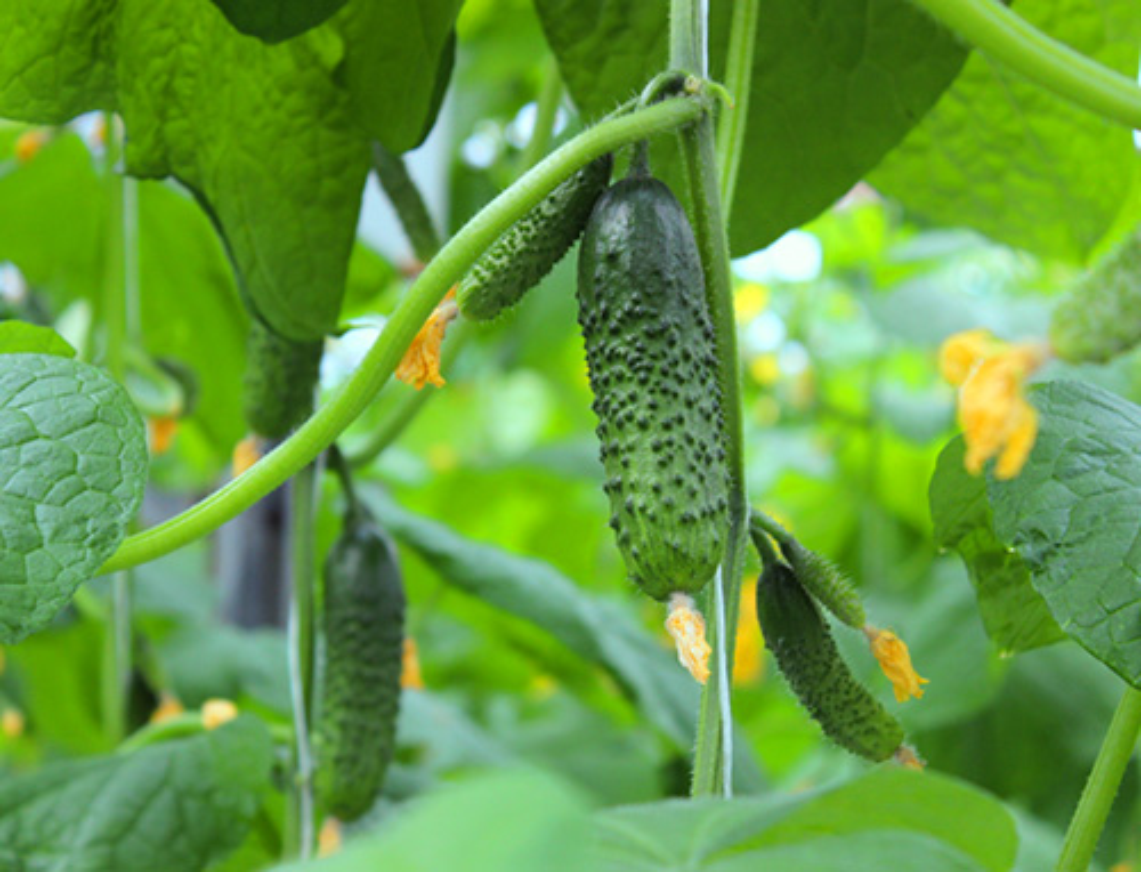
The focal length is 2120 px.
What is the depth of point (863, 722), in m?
0.56
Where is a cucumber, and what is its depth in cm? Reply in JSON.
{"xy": [656, 386], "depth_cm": 51.4}
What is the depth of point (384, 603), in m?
0.71
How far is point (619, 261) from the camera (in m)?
0.53
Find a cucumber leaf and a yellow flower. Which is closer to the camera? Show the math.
Cucumber leaf: at (989, 558), depth ≈ 62.3 cm
Yellow flower: at (993, 398), depth ≈ 45.8 cm
Compare the depths: 45.8 < 62.3
Closer to the camera: yellow flower
